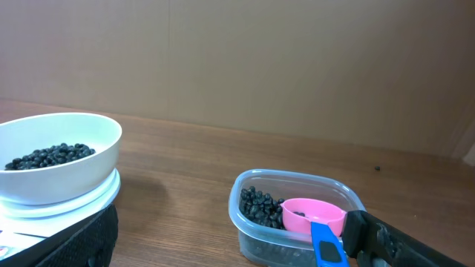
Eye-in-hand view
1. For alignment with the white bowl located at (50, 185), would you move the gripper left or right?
left
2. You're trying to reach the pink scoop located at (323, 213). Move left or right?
right
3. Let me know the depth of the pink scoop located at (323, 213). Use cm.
31.9
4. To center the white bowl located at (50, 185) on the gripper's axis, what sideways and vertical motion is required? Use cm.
left by 20.4, then down by 9.0
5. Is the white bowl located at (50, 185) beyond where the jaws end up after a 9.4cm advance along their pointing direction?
Yes
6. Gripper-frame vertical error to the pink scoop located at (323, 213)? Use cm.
down by 15.9
